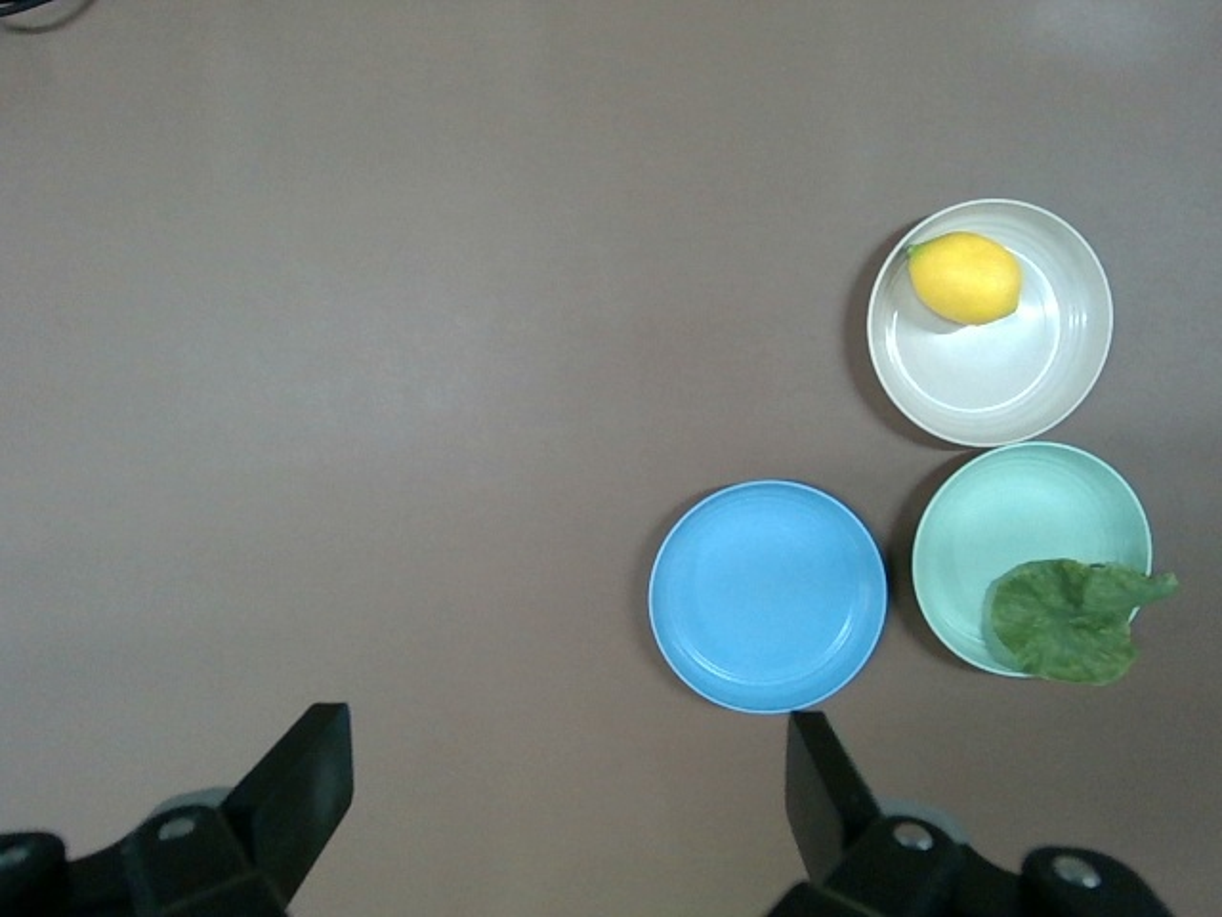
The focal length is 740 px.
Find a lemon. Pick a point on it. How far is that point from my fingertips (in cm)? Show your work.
Where the fingertips would meet: pixel (570, 746), depth ≈ 16.4 cm
Lemon: pixel (965, 276), depth ≈ 54.5 cm
Forward = object depth - fingertip depth = 54.5 - 16.4 = 38.1 cm
Right of the fingertips ≈ 26.8 cm
Down from the fingertips ≈ -20.4 cm
Total distance = √(forward² + right² + down²) = √(38.1² + 26.8² + (-20.4)²) = 50.9 cm
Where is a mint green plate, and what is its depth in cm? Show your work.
Pixel: (1028, 501)
Edges: (928, 624), (1114, 471)
Apparent span = √((1114 - 928)² + (624 - 471)²) = 241 px
Actual span ≈ 19.6 cm
Depth = focal length × actual span / apparent span = 740 × 19.6 / 241 = 60.2 cm
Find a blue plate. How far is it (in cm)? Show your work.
Pixel: (770, 581)
Edges: (650, 610), (885, 583)
Apparent span = √((885 - 650)² + (610 - 583)²) = 237 px
Actual span ≈ 19.7 cm
Depth = focal length × actual span / apparent span = 740 × 19.7 / 237 = 61.5 cm
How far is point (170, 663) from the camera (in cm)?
65.4
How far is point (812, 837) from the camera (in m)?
0.129
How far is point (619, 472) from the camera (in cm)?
63.3
